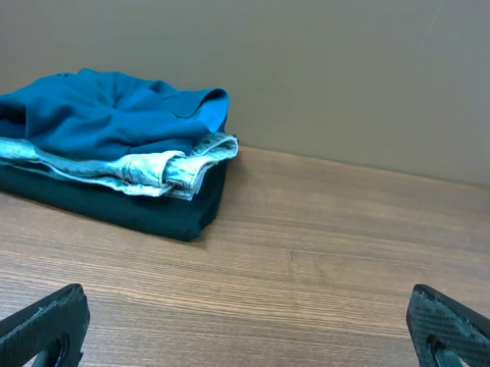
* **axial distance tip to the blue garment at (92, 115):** 30.5 cm
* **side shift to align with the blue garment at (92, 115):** left by 18.3 cm
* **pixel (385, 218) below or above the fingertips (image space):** above
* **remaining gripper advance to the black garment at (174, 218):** 24.4 cm
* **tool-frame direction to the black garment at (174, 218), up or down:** down
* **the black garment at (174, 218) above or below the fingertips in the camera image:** above
